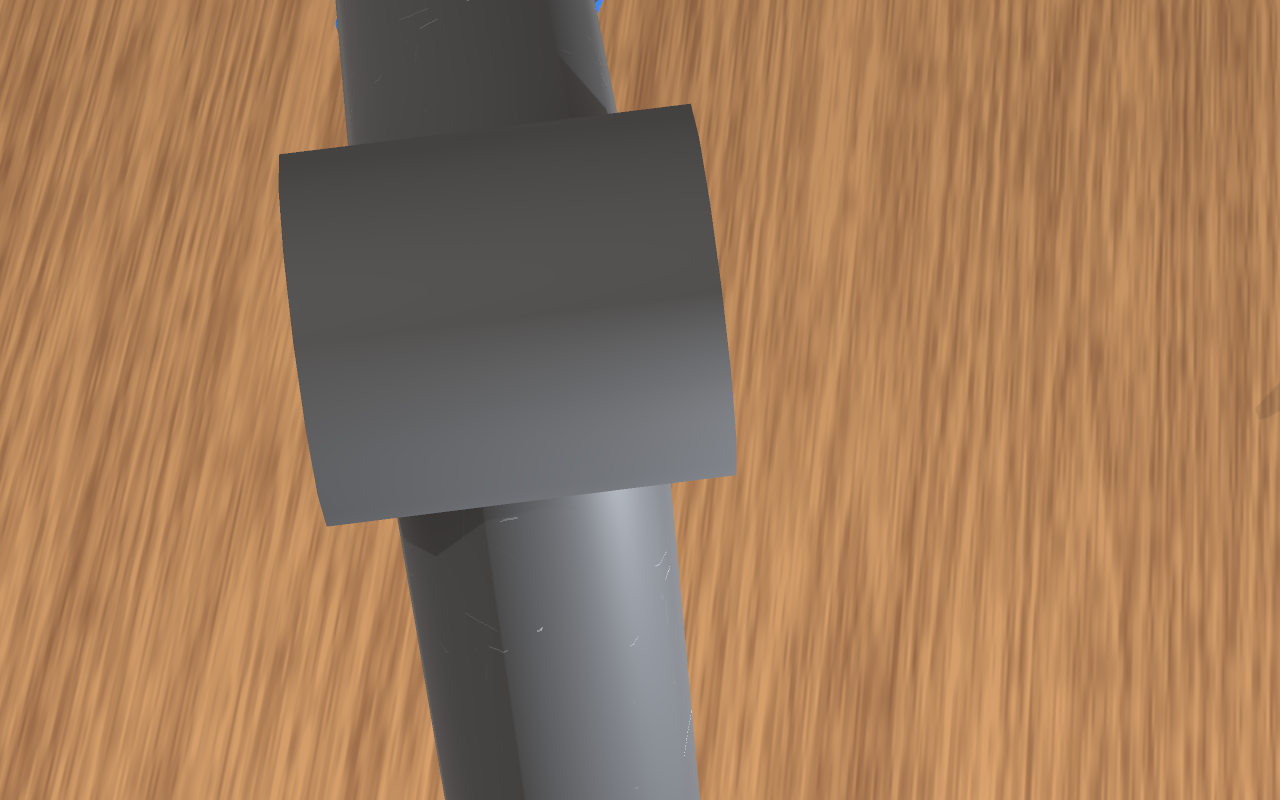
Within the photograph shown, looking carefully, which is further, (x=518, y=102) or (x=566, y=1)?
(x=566, y=1)

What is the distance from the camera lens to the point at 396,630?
2283 millimetres

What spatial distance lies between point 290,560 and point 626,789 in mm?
1258

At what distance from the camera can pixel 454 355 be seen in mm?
942

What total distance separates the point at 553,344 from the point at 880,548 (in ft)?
4.507

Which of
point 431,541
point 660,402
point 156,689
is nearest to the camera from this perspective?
point 660,402

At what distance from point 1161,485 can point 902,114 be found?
35.9 centimetres

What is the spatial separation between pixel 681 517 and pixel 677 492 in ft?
0.066

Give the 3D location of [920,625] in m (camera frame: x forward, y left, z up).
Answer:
(2.264, -0.176, -0.142)

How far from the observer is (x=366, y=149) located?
0.975 meters

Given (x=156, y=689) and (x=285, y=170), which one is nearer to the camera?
(x=285, y=170)

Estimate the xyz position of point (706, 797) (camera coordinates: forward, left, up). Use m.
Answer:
(2.197, -0.041, -0.243)

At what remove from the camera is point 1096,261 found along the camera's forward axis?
243.3 centimetres

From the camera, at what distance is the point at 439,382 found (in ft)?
3.097

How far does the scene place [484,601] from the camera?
1.019 meters

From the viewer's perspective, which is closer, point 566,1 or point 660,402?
point 660,402

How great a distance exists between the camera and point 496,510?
38.99 inches

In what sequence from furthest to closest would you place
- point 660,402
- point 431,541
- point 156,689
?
point 156,689 > point 431,541 > point 660,402

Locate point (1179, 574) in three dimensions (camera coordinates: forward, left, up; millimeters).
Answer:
(2277, -341, -110)

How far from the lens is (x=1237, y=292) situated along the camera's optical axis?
94.90 inches

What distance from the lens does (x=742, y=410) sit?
2.373m

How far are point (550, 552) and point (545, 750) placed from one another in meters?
0.085

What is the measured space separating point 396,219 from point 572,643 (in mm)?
149
